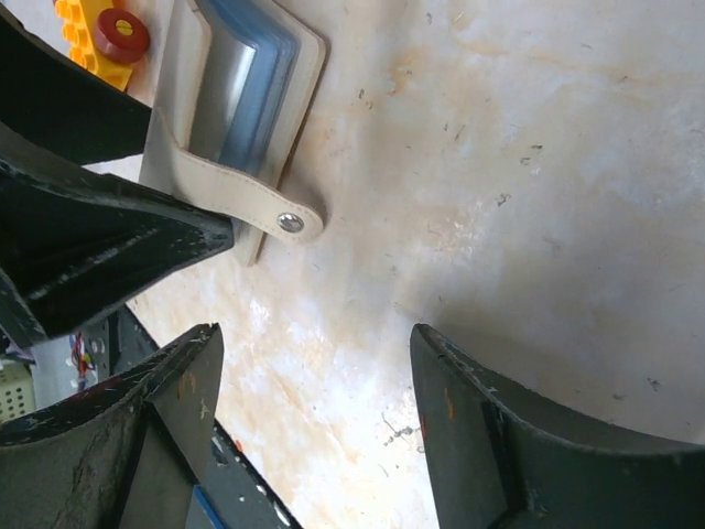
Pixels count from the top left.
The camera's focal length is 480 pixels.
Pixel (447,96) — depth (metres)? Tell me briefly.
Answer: Roughly 0.135m.
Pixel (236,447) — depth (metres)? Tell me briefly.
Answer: Roughly 0.265m.
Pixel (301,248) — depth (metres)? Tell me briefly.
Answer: Roughly 0.193m.
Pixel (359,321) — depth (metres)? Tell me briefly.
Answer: Roughly 0.175m.
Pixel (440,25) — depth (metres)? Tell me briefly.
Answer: Roughly 0.133m.
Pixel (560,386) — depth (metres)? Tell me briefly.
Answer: Roughly 0.125m.
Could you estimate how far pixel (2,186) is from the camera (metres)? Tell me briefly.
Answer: Around 0.128m.
